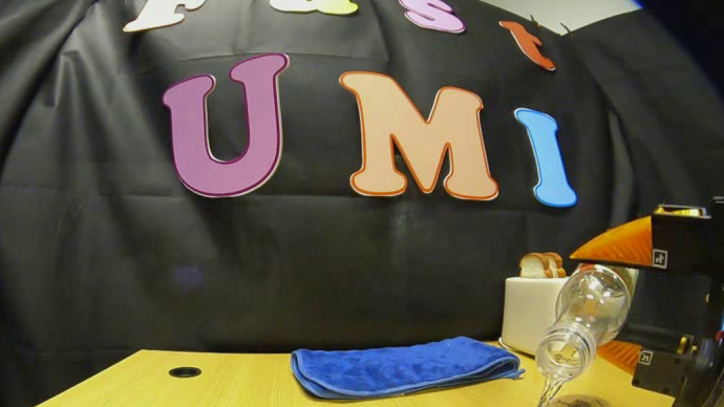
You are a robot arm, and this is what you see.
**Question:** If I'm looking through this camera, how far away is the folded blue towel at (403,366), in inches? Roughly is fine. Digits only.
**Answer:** 17

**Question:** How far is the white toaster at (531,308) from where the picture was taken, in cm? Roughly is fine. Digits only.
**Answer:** 54

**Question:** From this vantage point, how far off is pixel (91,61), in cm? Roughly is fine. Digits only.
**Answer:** 53

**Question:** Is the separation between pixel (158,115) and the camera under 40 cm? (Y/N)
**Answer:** N

